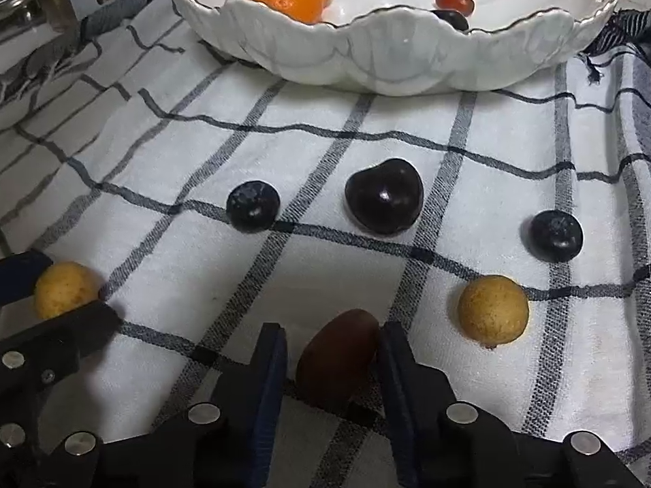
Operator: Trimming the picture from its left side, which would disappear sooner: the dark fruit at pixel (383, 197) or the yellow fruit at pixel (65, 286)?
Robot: the yellow fruit
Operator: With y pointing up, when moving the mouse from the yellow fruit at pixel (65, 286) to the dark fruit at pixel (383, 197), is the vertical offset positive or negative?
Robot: positive
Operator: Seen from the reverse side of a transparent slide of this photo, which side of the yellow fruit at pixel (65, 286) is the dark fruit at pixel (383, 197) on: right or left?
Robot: left
